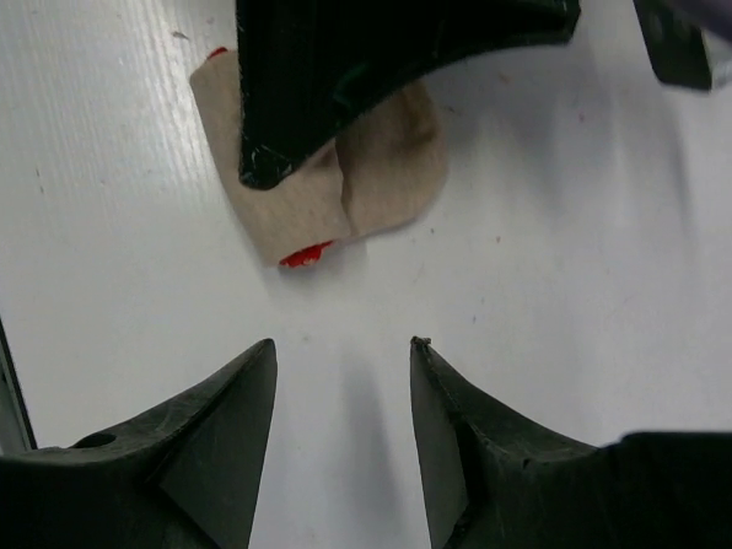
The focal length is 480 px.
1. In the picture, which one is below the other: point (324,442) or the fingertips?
point (324,442)
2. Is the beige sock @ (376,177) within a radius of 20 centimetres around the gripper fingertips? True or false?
true
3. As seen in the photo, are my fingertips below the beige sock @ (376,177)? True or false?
true
